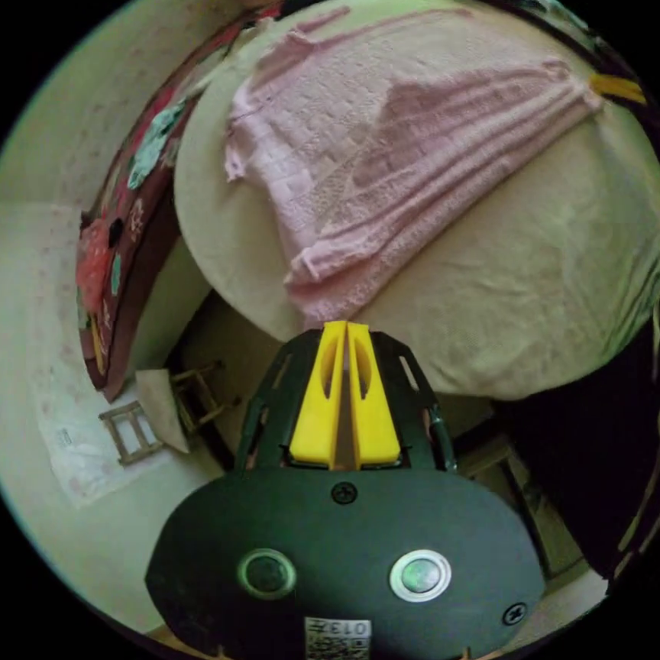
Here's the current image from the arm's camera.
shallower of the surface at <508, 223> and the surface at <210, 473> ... The surface at <508, 223>
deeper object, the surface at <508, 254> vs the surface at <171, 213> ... The surface at <171, 213>
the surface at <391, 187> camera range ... 0.168 m
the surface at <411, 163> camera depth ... 0.156 m
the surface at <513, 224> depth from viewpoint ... 0.141 m
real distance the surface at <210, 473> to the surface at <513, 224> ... 1.884 m
